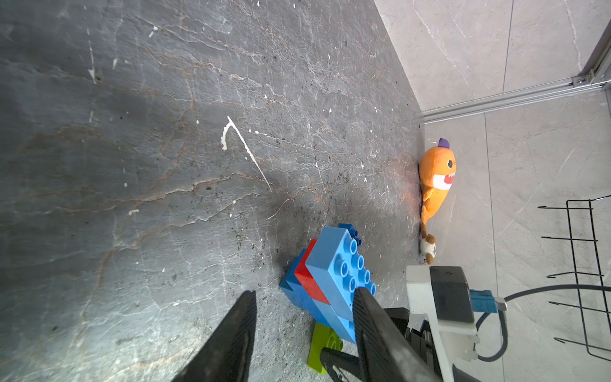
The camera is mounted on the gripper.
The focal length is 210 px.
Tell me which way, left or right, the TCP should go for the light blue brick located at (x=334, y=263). right
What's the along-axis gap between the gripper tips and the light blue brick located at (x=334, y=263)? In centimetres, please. approximately 3.5 cm
